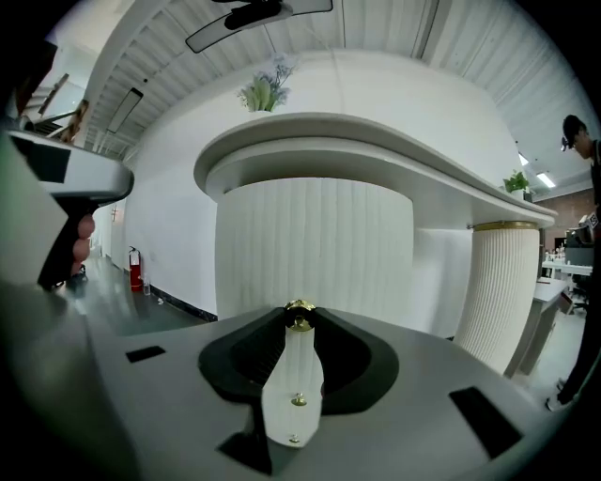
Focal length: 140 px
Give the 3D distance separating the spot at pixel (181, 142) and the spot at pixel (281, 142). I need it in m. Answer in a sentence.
The distance separating the spot at pixel (181, 142) and the spot at pixel (281, 142) is roughly 1.708 m.
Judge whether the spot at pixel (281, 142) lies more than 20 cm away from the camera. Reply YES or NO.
NO.
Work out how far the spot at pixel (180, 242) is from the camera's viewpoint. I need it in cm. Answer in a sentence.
The spot at pixel (180, 242) lies at roughly 93.3 cm from the camera.
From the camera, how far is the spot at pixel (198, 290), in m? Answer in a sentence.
The camera sees the spot at pixel (198, 290) at a depth of 0.881 m.
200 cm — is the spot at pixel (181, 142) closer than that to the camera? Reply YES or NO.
YES.
